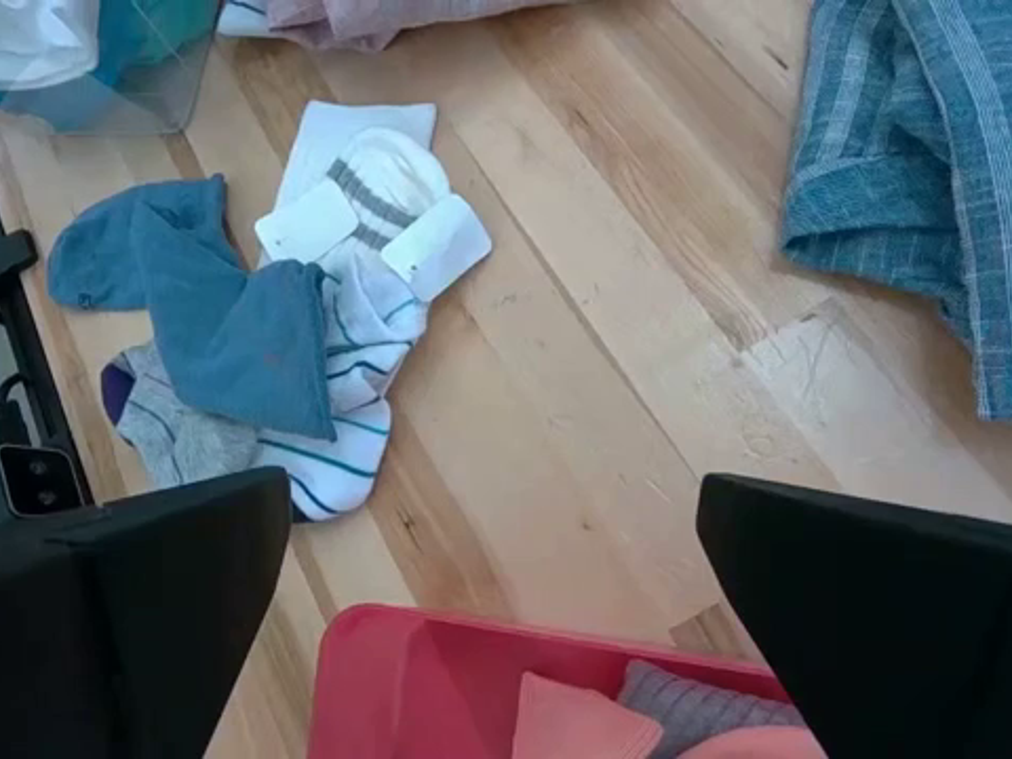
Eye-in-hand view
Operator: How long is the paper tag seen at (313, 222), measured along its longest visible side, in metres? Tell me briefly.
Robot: 0.050 m or so.
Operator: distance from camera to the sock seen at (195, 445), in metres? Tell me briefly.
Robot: About 0.325 m.
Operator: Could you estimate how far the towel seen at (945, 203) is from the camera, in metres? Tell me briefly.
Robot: Approximately 0.255 m.
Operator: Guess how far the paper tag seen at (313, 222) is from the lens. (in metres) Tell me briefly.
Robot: Somewhere near 0.363 m.
